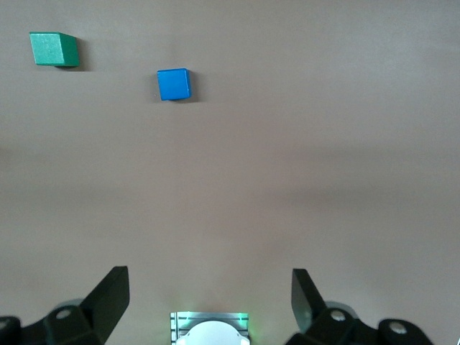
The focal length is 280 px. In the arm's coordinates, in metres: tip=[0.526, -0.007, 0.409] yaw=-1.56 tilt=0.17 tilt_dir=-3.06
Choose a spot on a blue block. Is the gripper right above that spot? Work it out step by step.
Blue block: at (173, 80)
Going straight down, the gripper lands at: (221, 145)
Offset right in the picture ≈ -0.077 m
Offset up in the picture ≈ 0.121 m
Picture right, in the arm's axes = (cos(yaw), sin(yaw)) = (cos(-1.56), sin(-1.56)) = (0.011, -1.000)
Picture up, in the arm's axes = (-sin(yaw), cos(yaw)) = (1.000, 0.011)
Move = offset right · picture right + offset up · picture up = -0.077 · (0.011, -1.000) + 0.121 · (1.000, 0.011) = (0.120, 0.078) m
New position = tip + move = (0.526, -0.007) + (0.120, 0.078) = (0.646, 0.071) m
Length of the move = √(0.120² + 0.078²) = 0.143 m
Lined up (within 0.02 m)? 0.143 ≥ 0.02, so no
